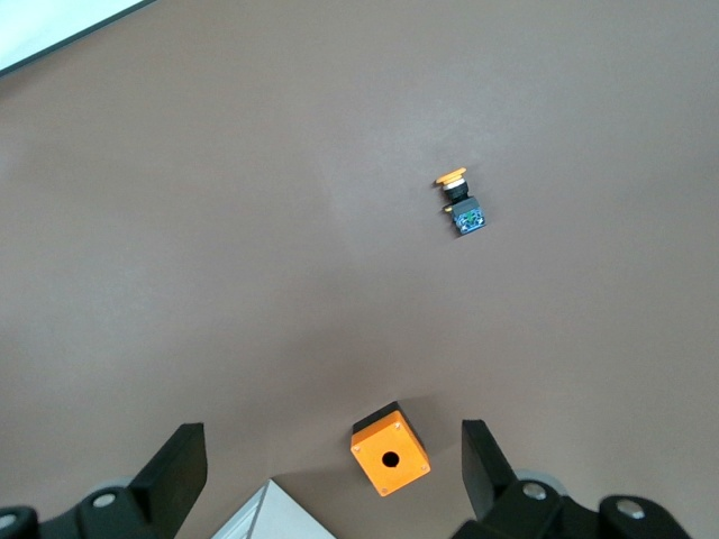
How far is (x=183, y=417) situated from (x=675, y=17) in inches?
32.15

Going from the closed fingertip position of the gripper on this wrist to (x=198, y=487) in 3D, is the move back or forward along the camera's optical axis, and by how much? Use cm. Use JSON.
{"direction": "back", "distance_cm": 2.3}

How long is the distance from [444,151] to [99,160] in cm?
44.7

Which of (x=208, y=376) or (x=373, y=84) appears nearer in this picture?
(x=373, y=84)

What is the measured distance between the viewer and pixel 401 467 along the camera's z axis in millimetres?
537

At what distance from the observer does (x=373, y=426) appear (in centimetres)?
56.0

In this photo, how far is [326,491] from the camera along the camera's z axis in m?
0.610

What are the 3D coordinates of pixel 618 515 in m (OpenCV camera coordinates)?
(0.055, 0.053, 0.093)

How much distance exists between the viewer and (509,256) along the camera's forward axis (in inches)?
22.30

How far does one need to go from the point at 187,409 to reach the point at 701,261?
0.717m

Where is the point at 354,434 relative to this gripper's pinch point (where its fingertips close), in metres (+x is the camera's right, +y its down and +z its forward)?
(0.001, 0.157, 0.414)

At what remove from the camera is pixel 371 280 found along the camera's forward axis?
574 millimetres

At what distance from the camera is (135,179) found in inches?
22.21

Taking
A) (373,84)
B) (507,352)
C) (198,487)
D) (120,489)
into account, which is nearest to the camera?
(120,489)

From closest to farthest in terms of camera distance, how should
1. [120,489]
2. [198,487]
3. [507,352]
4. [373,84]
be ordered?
[120,489], [198,487], [373,84], [507,352]

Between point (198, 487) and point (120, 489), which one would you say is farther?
point (198, 487)

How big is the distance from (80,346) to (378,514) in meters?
0.476

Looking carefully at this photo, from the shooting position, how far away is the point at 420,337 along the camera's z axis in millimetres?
581

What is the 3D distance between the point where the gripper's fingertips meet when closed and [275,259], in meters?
0.429

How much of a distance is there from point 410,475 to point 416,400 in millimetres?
96

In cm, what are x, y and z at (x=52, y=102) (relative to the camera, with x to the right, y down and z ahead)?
(-39.9, -21.7, 55.5)

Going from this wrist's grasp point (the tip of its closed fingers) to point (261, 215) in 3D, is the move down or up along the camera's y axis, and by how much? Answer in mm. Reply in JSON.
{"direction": "up", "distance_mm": 133}

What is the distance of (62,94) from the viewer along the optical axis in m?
0.553

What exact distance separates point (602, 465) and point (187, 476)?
640 millimetres

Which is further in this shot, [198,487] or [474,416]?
[474,416]

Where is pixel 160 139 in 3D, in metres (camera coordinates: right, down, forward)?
(-0.261, -0.170, 0.558)

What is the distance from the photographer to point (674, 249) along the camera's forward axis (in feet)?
1.840
